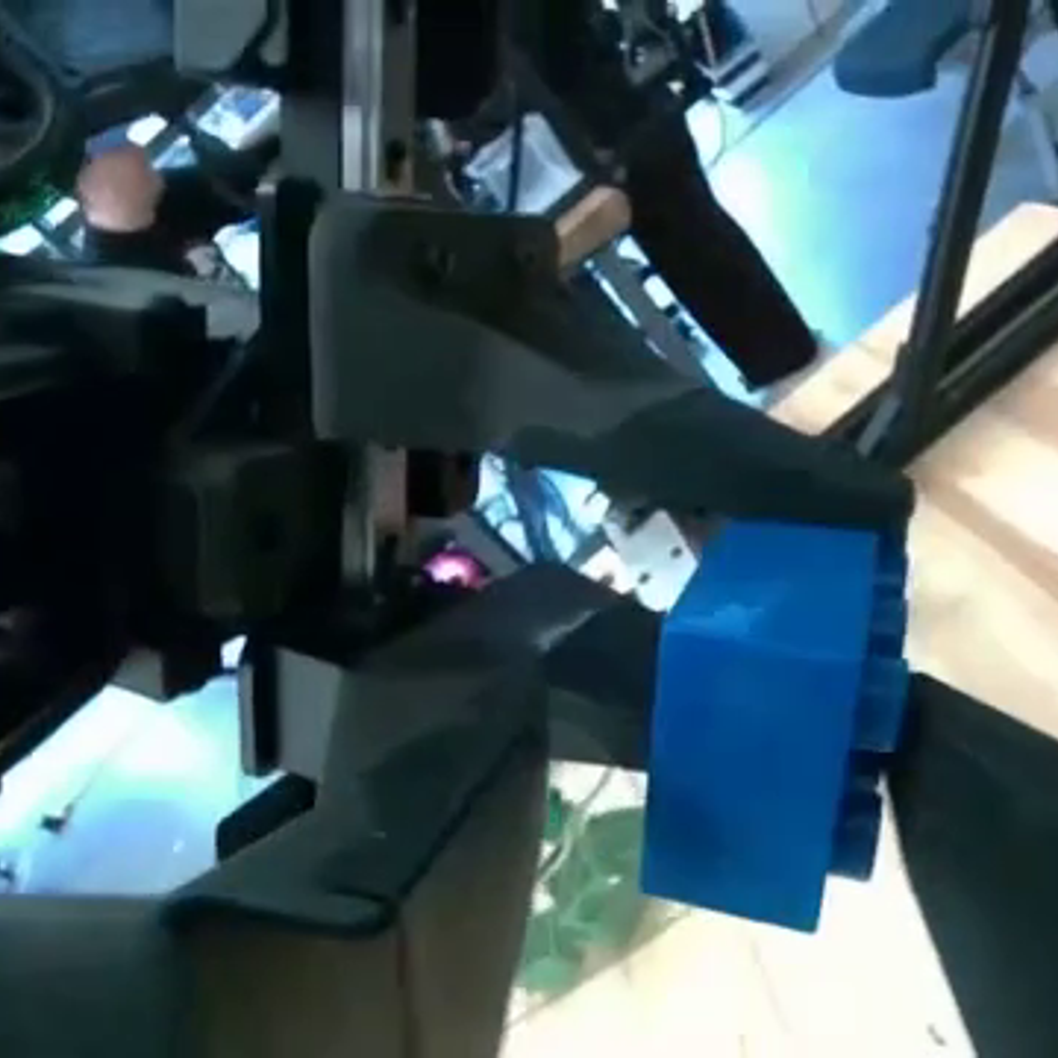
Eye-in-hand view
Judging from the image, the blue block is about 45 mm long.
